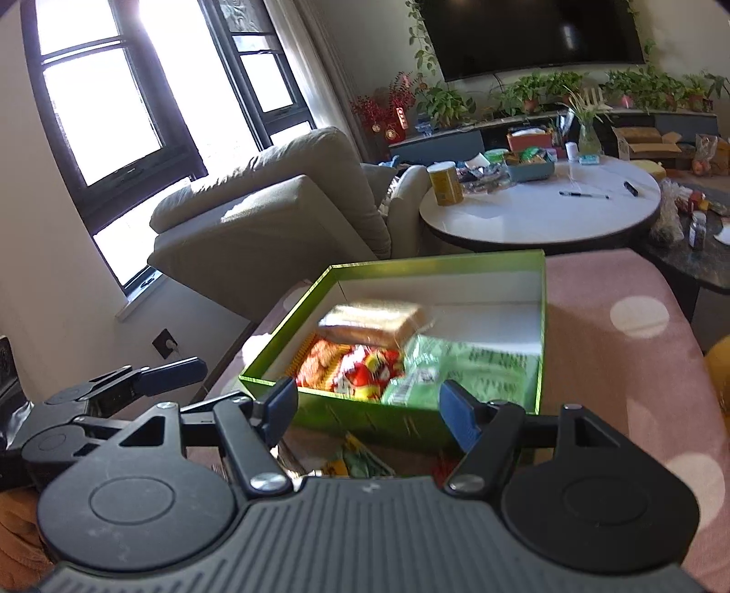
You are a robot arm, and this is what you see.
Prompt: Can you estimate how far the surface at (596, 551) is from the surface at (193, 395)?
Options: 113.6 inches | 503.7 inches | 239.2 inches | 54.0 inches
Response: 54.0 inches

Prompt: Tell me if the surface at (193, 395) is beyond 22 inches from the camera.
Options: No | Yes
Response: Yes

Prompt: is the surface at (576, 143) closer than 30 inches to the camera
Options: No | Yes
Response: No

